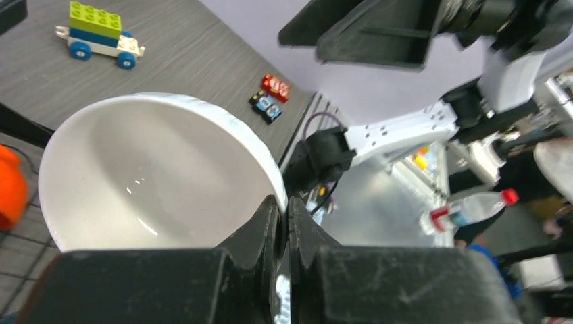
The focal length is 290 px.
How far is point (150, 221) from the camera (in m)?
0.186
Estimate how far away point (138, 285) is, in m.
0.031
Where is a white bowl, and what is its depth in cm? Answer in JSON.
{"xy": [160, 173], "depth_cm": 18.1}
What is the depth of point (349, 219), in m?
0.655
